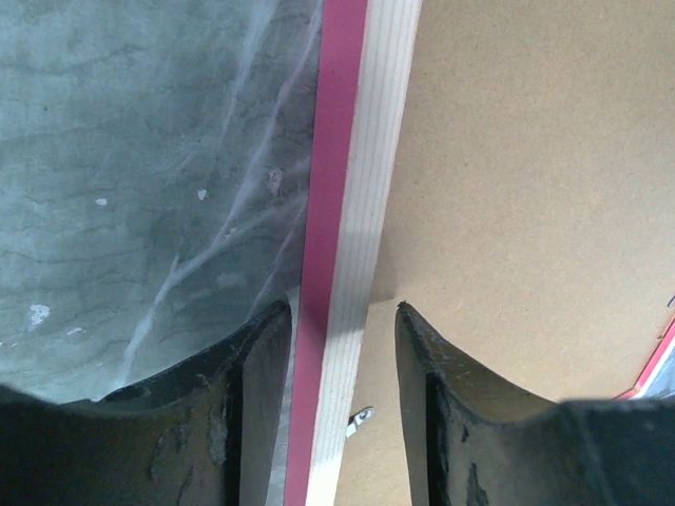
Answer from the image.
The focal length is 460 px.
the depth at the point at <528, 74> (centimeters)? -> 13.9 centimeters
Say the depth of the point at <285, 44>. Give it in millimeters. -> 110 millimeters
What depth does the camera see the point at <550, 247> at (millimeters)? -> 196 millimeters
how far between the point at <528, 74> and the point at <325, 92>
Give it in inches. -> 2.7 inches
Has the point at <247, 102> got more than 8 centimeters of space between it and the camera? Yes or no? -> yes
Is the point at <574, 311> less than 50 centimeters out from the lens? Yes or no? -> yes
